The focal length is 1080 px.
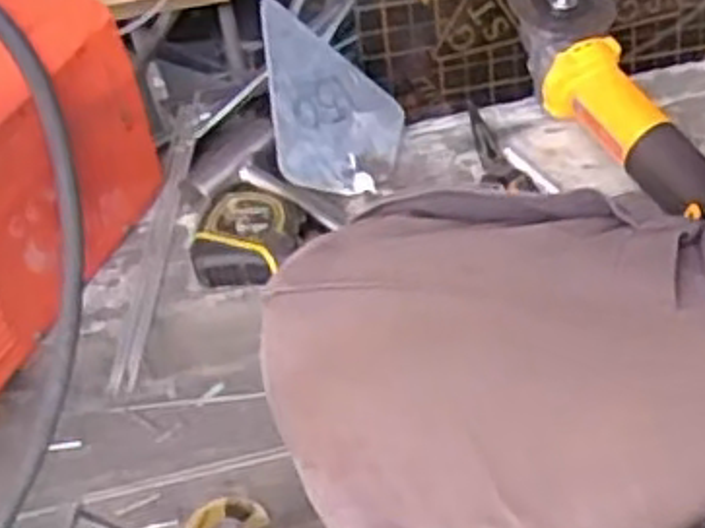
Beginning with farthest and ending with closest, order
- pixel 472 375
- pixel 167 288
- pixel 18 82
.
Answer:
pixel 167 288 > pixel 18 82 > pixel 472 375

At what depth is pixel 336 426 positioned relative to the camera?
0.357 metres

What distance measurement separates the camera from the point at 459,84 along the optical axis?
3.469 ft

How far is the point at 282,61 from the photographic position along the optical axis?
0.895 m

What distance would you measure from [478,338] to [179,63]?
127.5 centimetres

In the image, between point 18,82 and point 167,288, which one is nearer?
point 18,82

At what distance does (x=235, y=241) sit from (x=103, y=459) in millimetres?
202

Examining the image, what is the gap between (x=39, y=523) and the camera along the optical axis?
33.58 inches

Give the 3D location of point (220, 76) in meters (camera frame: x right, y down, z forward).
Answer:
(-0.183, -0.268, 1.562)

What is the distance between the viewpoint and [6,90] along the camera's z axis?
73.0 centimetres

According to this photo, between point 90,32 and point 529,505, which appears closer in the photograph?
point 529,505

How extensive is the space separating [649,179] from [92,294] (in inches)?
17.65

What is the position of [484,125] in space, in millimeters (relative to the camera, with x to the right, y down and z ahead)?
(117, -122, 940)

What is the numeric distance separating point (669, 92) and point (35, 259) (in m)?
0.562

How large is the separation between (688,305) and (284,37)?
616 mm

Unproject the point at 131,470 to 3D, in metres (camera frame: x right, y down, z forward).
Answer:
(-0.165, 0.156, 0.881)

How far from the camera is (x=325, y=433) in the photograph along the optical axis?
0.359 metres

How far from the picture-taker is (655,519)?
341 mm

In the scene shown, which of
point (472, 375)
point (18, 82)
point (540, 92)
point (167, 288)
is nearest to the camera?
point (472, 375)

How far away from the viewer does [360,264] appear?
374 millimetres

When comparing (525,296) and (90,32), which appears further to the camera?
(90,32)

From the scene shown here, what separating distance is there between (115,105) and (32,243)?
114 millimetres

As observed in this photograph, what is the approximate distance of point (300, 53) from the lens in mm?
903
